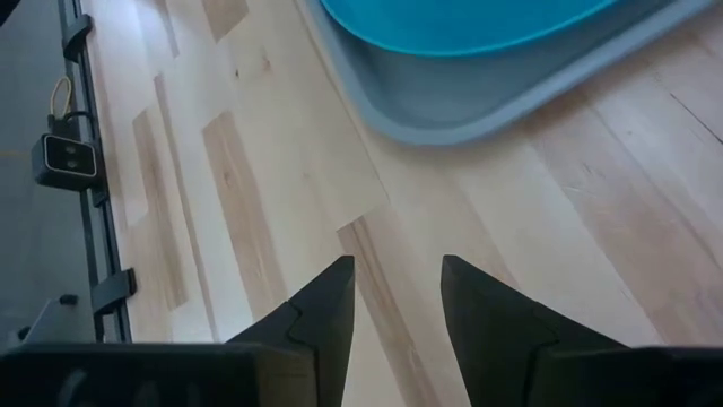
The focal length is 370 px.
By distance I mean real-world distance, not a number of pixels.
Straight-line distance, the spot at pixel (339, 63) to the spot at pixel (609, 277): 8.0 inches.
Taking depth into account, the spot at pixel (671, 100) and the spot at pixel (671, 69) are 0.6 inches apart.
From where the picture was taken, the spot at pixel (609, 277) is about 7.1 inches away.
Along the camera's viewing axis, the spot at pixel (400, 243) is 9.1 inches out.
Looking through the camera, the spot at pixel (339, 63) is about 9.9 inches away.
